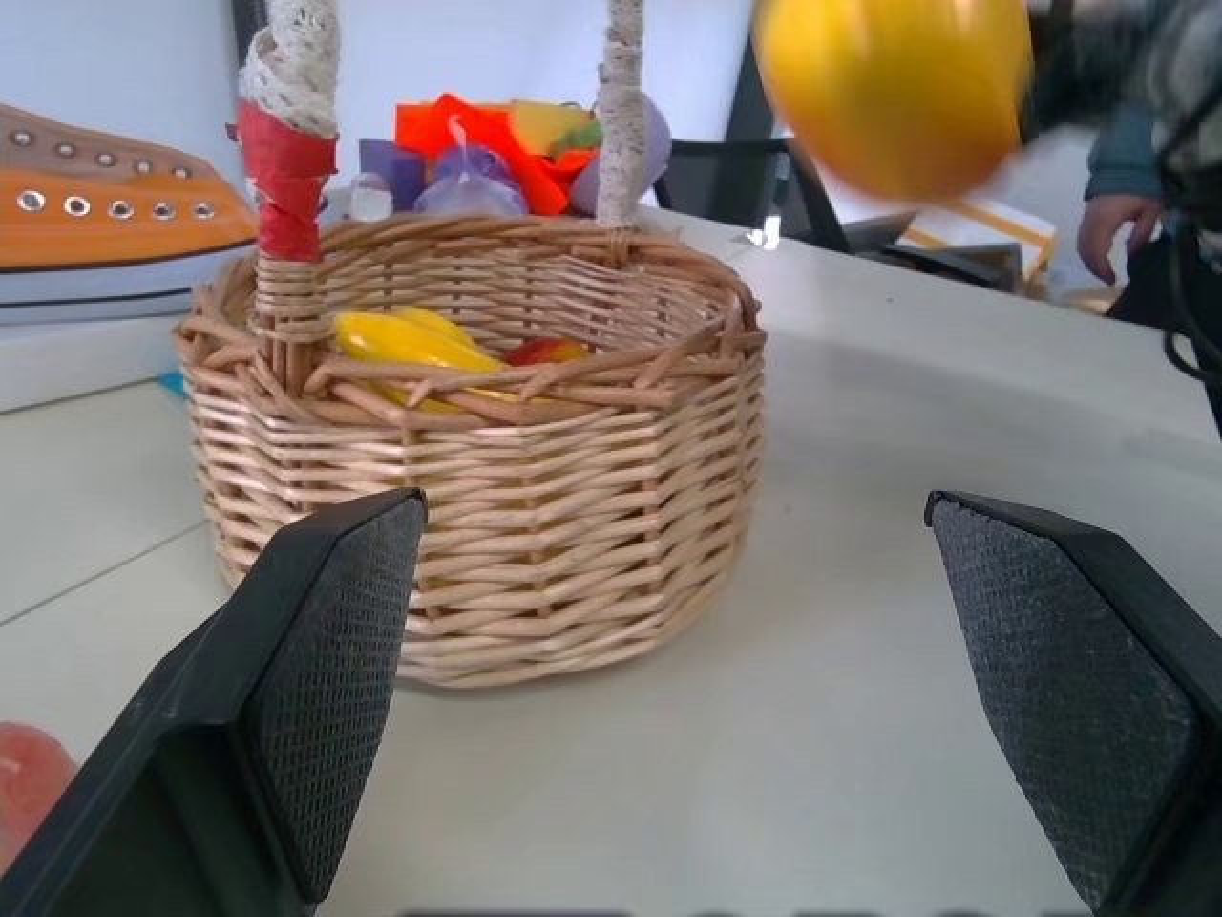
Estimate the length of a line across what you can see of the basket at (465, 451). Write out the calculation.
Actual size ~ 17.1 cm
Endpoints: (195, 451), (758, 451)
Size in pixels = 758 - 195 = 563 px
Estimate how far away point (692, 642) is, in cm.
25.8
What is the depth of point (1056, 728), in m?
0.07
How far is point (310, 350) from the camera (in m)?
0.19
